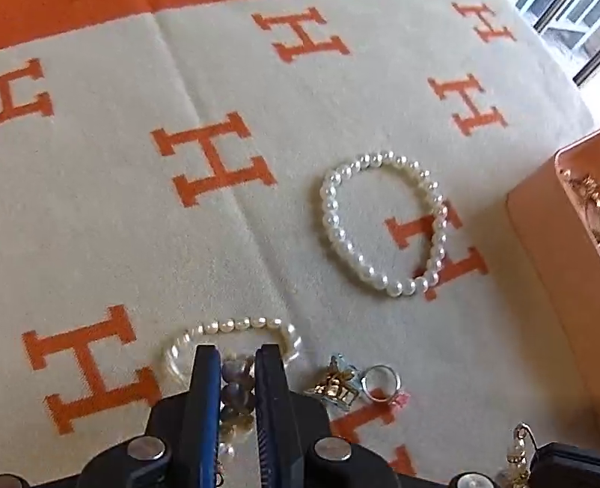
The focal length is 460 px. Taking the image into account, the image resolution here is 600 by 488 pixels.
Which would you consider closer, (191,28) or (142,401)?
(142,401)

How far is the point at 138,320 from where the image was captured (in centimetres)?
17.7

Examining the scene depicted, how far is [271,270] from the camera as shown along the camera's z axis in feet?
0.658

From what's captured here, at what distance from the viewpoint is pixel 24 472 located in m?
0.141

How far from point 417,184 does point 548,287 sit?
0.100 m

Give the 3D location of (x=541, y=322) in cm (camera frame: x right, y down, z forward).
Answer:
(13.9, 4.3, 23.4)

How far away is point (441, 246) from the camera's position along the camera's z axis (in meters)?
0.225

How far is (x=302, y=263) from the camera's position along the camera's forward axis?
8.11 inches

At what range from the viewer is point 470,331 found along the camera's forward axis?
218mm

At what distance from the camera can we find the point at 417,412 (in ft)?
0.642

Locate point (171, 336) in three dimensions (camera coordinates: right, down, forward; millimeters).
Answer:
(-51, 38, 179)

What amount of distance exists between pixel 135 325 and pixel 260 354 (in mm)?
81

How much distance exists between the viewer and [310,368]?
0.622 ft

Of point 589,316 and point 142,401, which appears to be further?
point 589,316

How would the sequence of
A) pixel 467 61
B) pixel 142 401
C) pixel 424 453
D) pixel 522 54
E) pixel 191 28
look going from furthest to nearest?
pixel 522 54, pixel 467 61, pixel 191 28, pixel 424 453, pixel 142 401

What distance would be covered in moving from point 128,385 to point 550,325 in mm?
224

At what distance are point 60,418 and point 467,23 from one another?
37.1cm

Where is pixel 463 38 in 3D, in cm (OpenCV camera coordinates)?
(12.8, -15.2, 30.7)

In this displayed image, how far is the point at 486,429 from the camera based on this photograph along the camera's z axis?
0.202 m

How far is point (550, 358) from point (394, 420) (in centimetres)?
10.7

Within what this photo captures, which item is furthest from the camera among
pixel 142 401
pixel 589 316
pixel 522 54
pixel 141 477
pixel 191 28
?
pixel 522 54

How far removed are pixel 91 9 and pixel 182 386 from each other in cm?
22.0

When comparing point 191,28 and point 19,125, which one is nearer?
point 19,125
